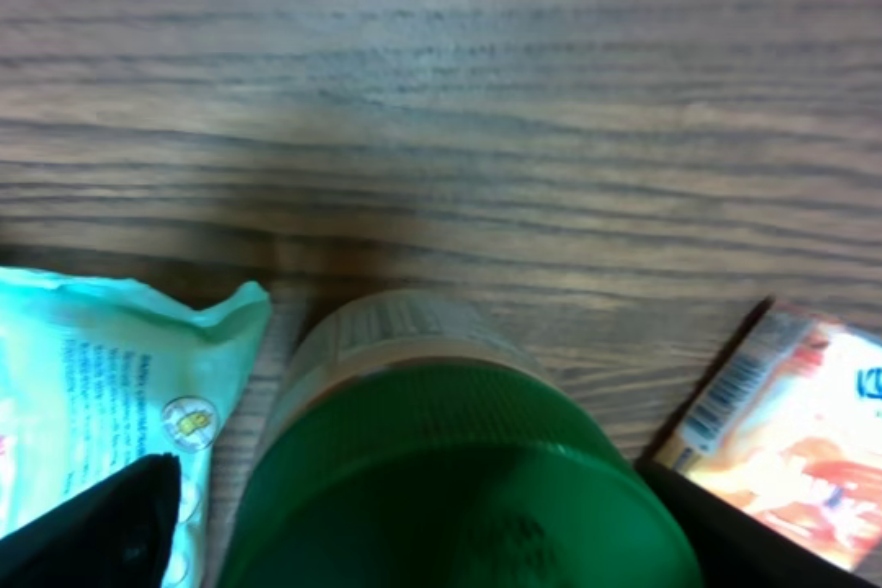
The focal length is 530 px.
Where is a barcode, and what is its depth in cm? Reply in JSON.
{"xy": [739, 381], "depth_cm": 14.1}
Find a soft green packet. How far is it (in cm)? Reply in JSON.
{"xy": [71, 374], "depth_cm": 11.1}
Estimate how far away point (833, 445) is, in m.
0.131
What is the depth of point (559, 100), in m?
0.135
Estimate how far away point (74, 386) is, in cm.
11.3
